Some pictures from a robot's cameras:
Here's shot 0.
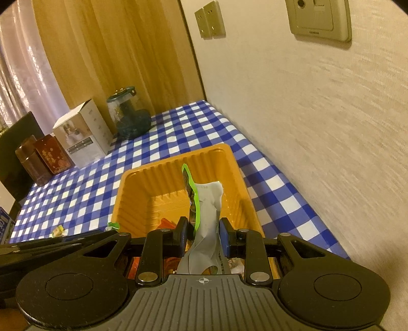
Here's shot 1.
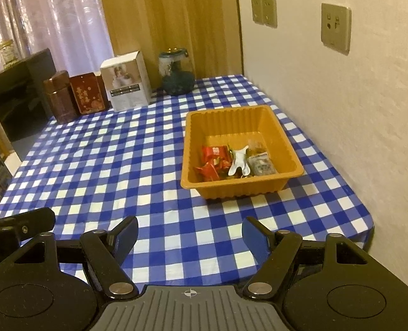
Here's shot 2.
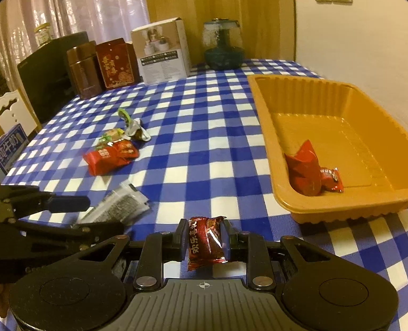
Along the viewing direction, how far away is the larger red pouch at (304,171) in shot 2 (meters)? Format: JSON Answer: {"answer_m": 0.156}
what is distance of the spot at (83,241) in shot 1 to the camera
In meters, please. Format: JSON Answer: {"answer_m": 0.081}
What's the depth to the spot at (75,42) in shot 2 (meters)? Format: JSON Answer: {"answer_m": 0.668}
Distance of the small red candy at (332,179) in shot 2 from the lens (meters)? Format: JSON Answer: {"answer_m": 0.181}
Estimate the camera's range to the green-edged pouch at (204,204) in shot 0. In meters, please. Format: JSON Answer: {"answer_m": 0.143}
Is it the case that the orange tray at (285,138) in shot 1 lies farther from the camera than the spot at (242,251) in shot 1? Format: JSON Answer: {"answer": true}
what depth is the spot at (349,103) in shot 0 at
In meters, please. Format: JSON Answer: {"answer_m": 0.138}
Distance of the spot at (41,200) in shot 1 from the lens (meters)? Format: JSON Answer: {"answer_m": 0.487}
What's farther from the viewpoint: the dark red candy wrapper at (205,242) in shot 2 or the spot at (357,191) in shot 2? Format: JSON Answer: {"answer": "spot at (357,191) in shot 2"}
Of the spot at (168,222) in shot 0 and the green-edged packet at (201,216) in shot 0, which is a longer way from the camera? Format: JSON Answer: {"answer": "spot at (168,222) in shot 0"}
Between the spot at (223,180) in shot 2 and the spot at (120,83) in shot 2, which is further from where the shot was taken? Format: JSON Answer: {"answer": "spot at (120,83) in shot 2"}
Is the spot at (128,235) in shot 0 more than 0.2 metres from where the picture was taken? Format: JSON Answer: {"answer": false}
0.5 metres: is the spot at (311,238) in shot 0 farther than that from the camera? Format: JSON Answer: {"answer": false}
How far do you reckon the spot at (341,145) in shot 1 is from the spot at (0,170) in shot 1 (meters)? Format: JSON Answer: {"answer_m": 1.364}
